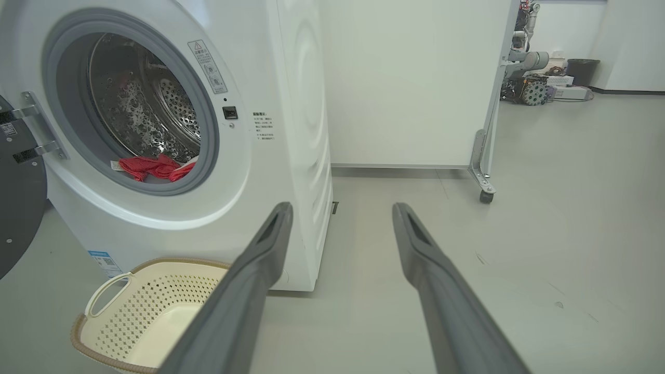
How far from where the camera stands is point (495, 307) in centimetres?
58.3

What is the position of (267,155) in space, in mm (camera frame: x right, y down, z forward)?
(-111, -88, 435)

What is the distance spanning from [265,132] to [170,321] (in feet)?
1.72

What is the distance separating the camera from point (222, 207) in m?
0.52

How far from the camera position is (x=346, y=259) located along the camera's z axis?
0.74 meters

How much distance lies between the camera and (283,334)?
565 millimetres

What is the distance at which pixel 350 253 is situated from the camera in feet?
2.51

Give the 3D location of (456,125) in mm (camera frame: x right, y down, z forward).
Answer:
(457, -300, 935)

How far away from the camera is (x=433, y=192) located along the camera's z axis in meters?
1.01

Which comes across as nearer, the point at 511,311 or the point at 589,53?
the point at 511,311

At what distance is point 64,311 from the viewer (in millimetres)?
644

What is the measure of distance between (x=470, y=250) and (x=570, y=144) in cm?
113.0

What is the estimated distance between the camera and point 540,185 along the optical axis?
100.3cm

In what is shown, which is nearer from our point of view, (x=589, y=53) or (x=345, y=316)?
(x=345, y=316)

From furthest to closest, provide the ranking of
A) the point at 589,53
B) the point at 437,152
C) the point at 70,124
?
the point at 589,53
the point at 437,152
the point at 70,124

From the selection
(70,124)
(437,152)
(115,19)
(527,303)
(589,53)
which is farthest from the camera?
(589,53)

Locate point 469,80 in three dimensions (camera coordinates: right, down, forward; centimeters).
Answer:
(45.9, -42.6, 84.4)

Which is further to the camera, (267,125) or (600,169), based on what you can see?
(600,169)

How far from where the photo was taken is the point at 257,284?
0.254 feet

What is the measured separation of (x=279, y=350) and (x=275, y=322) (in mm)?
69

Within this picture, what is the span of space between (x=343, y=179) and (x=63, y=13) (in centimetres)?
93.5

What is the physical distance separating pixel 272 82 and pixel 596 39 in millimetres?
3004

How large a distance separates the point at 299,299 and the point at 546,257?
0.69 m
